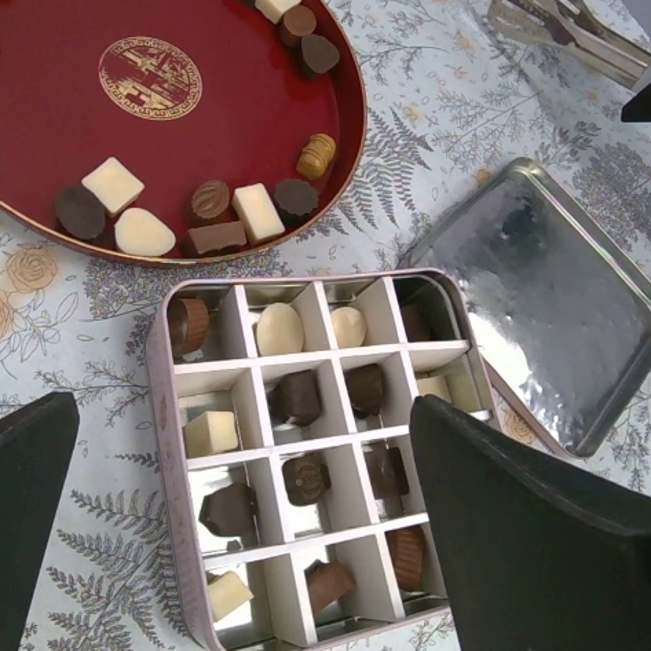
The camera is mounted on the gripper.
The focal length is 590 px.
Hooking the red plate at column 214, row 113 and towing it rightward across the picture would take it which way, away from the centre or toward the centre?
toward the centre
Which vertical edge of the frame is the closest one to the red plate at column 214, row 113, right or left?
left
